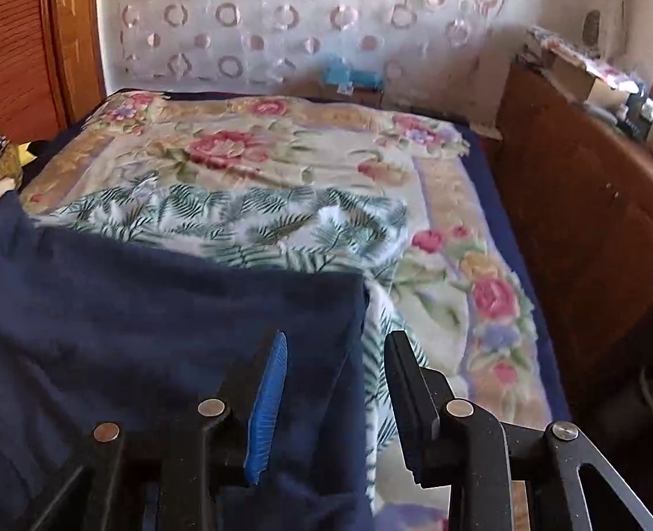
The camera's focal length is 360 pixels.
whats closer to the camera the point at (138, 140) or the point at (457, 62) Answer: point at (138, 140)
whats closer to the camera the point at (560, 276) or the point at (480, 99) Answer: point at (560, 276)
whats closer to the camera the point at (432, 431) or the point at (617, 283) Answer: point at (432, 431)
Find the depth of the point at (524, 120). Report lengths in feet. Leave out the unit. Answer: 5.0
